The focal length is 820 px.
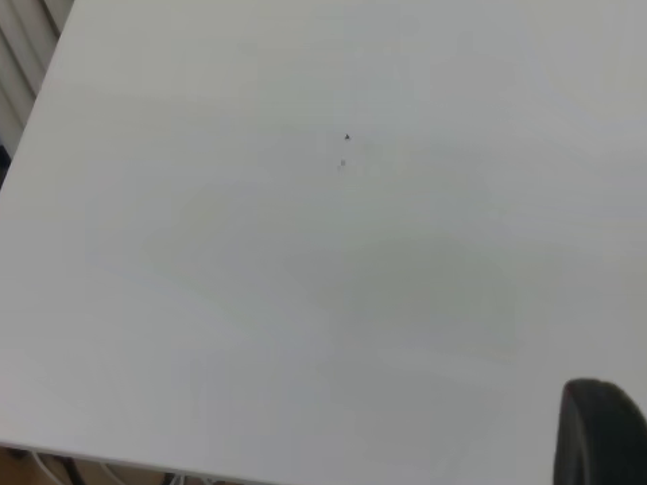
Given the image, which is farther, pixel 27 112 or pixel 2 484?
pixel 2 484

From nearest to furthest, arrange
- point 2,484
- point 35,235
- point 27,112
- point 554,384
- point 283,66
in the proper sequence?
point 554,384
point 35,235
point 283,66
point 27,112
point 2,484

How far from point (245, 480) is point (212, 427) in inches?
1.45

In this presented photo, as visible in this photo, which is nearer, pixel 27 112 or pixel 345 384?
pixel 345 384

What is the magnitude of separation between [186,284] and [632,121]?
31.8cm

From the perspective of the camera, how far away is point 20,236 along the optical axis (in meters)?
0.548

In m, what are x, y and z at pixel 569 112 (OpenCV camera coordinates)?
(0.169, -0.090, 0.566)

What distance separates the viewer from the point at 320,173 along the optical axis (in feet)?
1.825

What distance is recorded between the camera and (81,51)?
2.012 feet

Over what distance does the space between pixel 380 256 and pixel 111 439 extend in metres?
0.195

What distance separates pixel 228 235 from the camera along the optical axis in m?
0.539

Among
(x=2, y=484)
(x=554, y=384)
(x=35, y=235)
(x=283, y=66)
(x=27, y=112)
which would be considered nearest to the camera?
(x=554, y=384)

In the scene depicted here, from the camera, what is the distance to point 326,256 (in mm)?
528

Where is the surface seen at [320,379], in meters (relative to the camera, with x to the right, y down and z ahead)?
(-0.002, 0.082, 0.492)

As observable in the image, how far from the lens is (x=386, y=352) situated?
497 mm

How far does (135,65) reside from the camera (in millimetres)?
605

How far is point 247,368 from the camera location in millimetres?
498

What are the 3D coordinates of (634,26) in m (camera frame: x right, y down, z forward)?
(0.224, -0.156, 0.594)

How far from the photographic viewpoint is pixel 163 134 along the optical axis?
0.577 meters

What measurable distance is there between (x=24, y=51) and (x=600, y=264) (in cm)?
71.2

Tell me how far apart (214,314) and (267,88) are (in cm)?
17.4

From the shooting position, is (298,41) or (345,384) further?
(298,41)

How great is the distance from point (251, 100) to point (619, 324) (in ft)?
0.947
